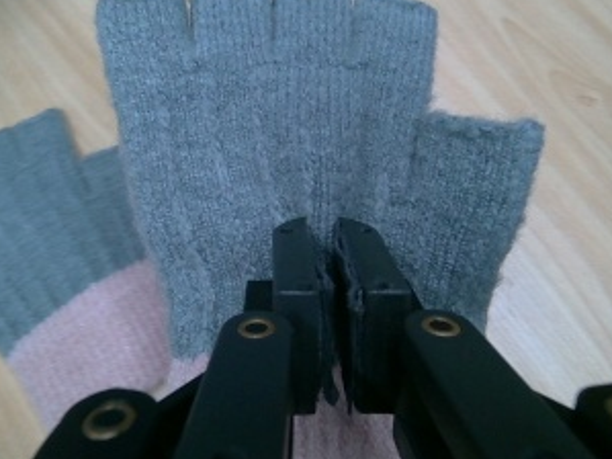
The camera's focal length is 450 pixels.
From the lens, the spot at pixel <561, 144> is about 235 mm away.
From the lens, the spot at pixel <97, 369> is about 185 mm away.
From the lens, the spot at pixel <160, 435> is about 56 mm away.
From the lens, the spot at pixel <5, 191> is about 207 mm away.
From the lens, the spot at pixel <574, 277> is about 221 mm away.
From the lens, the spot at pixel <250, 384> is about 57 mm away.
